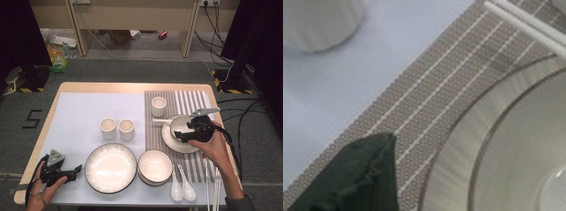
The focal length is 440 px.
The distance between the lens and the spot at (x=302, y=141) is 25.7 centimeters.
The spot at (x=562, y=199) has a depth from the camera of 17.7 centimeters.
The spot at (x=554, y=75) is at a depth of 16.1 centimeters.
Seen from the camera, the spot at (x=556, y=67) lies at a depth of 21.7 centimeters.
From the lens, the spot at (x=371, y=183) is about 8.2 centimeters away.
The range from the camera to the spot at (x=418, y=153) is 23.9 centimeters.
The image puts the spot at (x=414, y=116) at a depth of 25.1 centimeters.
